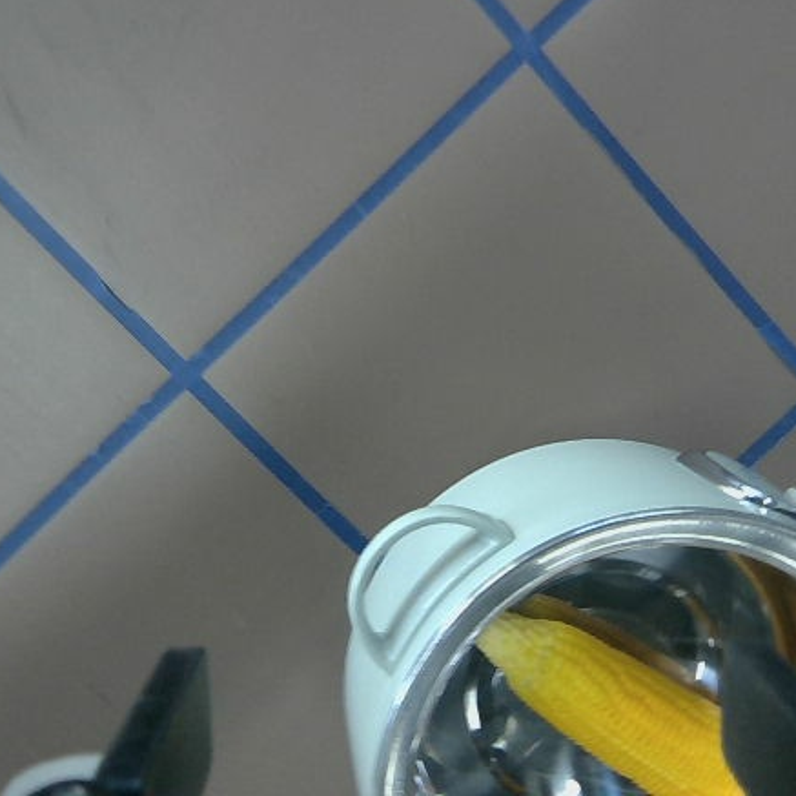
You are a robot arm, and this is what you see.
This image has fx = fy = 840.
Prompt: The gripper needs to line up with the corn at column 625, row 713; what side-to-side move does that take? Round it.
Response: Right: 0.09 m.

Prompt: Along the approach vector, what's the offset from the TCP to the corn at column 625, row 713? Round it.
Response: 0.19 m.

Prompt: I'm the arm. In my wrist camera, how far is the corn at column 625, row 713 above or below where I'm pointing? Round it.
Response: Down: 0.12 m.

